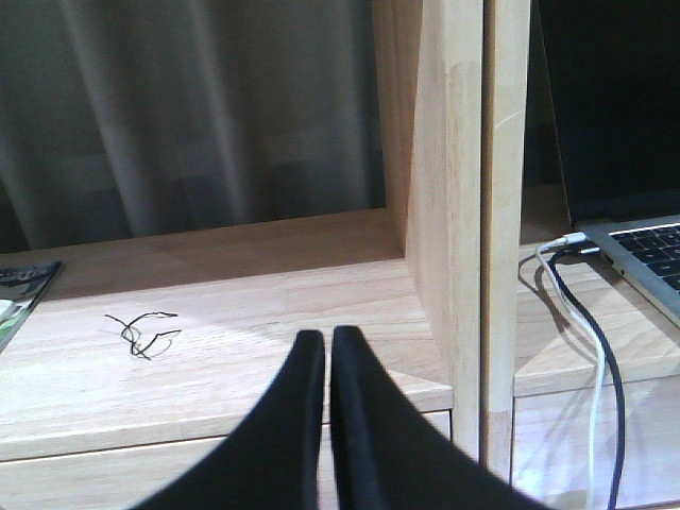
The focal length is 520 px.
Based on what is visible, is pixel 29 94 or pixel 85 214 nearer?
pixel 29 94

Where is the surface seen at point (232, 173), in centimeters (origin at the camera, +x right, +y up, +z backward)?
(-11.9, 7.4, -65.9)

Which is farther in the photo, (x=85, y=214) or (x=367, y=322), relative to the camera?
(x=85, y=214)

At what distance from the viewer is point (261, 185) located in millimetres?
669

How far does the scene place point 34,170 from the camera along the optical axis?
64.7 centimetres

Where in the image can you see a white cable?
(598,371)

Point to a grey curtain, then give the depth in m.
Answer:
(192,106), 0.621 m

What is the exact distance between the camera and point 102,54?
585 mm

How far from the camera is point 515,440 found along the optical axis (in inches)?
14.49

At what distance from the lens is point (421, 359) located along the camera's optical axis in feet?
1.189

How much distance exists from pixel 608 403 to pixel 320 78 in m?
0.442

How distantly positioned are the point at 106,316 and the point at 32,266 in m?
0.165

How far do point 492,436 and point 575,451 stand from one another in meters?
0.065

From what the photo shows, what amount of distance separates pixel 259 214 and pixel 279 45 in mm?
206

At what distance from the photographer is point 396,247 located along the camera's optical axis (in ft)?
1.698

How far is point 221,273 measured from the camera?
1.674 feet

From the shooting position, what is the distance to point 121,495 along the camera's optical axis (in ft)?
1.194

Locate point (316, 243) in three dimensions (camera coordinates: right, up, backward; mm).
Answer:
(-11, -12, -546)

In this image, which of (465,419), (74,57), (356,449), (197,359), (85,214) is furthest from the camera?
(85,214)
